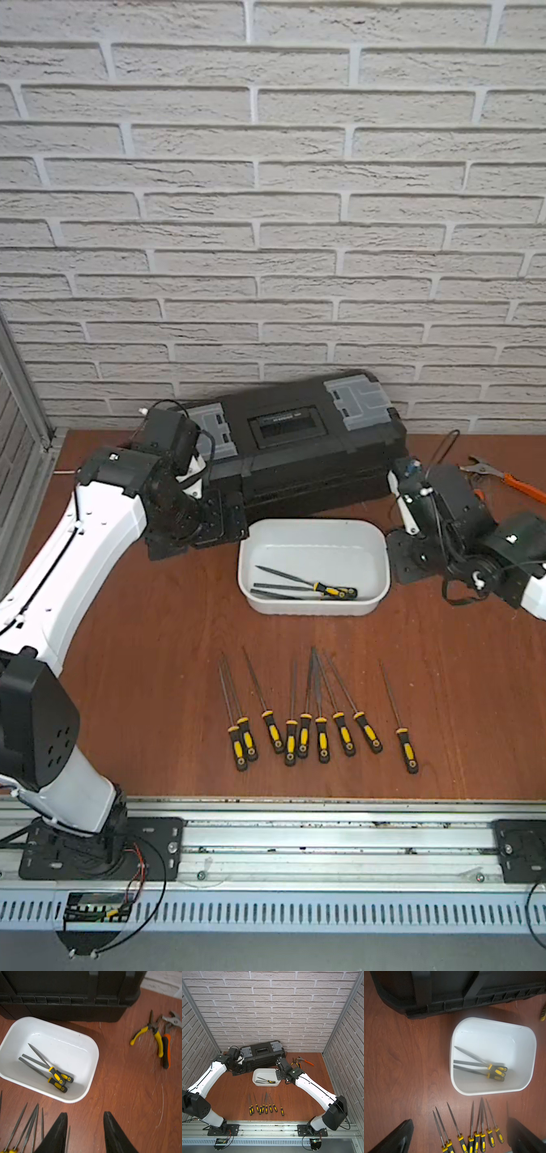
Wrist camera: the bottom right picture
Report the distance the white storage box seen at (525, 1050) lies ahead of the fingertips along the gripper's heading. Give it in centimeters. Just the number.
23.2
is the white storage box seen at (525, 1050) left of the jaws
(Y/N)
N
